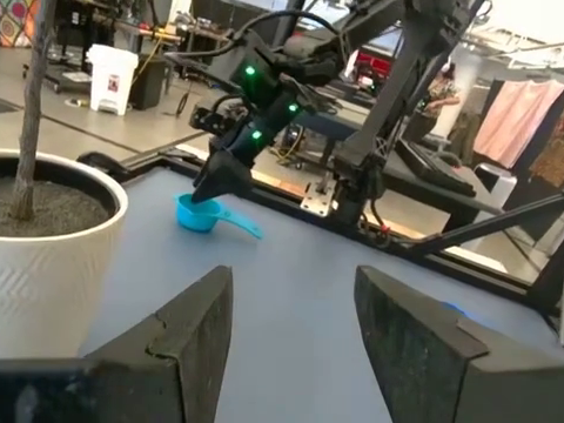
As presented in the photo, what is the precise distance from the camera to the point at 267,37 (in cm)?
46.8

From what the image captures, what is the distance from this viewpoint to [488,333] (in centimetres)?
6.9

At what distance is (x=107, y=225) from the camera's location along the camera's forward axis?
0.748 feet

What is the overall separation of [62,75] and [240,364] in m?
4.313

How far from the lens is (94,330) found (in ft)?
1.056

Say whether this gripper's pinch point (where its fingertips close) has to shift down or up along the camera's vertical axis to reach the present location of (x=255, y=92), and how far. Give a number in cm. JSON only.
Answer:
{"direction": "up", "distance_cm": 16.7}

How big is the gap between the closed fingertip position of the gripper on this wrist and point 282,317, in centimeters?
33.0

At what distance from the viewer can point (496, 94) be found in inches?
168.63

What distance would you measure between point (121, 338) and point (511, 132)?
4.897 m

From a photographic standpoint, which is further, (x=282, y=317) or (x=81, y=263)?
(x=282, y=317)

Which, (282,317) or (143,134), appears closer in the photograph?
(282,317)

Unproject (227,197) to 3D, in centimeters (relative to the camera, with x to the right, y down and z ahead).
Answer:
(-9.9, -2.4, 68.2)

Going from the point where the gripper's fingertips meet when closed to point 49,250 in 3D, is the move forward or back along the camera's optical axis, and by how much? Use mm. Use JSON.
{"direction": "forward", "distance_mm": 89}

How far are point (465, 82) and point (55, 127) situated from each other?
13.698ft

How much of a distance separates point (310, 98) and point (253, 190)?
249 millimetres

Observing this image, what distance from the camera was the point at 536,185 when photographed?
12.734 feet

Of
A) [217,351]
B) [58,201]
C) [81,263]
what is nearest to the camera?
[217,351]

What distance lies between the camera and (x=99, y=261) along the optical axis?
23.7 cm

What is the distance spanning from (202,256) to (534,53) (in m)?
4.781

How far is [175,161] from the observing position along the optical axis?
2.381 feet

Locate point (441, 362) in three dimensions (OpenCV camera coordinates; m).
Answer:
(0.027, 0.026, 0.066)

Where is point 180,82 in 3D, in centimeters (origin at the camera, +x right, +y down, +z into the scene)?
(-143.8, -181.5, 530.4)

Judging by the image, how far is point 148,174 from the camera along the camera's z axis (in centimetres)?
66.5

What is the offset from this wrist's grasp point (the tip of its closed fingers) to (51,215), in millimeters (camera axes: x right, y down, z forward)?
(-159, -18, 136)

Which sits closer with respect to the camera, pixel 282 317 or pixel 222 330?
pixel 222 330

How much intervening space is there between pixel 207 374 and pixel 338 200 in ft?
2.076

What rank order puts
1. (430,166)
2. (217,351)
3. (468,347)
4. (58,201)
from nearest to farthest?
(468,347)
(217,351)
(58,201)
(430,166)
